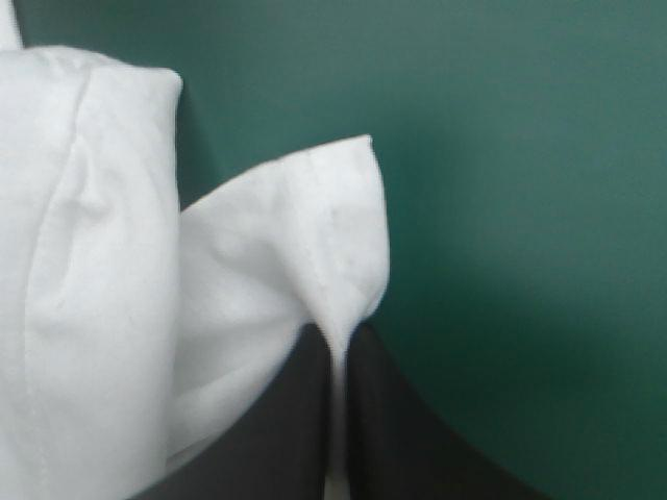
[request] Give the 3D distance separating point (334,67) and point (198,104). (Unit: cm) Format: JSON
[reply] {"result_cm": 3.3}
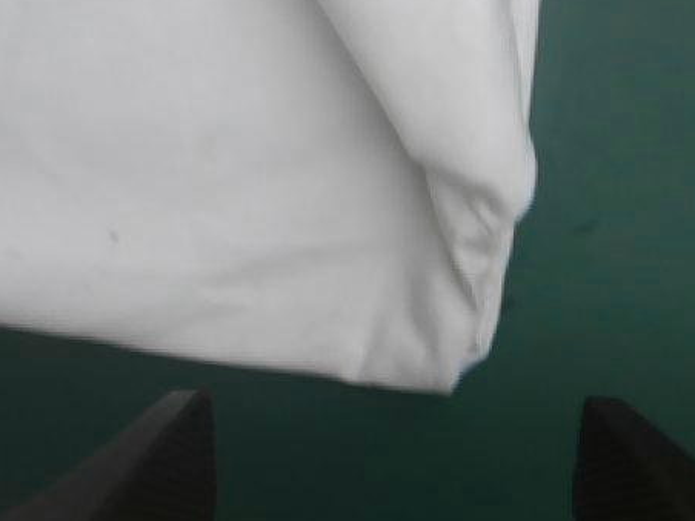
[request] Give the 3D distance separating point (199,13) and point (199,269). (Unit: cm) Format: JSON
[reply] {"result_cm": 7.2}
